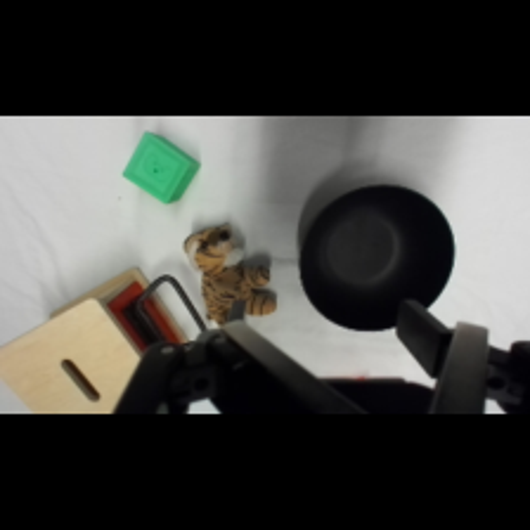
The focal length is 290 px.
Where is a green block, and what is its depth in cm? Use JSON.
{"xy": [157, 166], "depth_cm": 32.1}
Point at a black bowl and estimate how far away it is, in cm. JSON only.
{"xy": [377, 249], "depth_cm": 39.0}
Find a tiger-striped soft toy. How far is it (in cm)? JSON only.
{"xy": [211, 251], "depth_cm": 34.8}
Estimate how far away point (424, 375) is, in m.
0.451
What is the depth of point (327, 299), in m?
0.374
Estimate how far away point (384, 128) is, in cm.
35.4
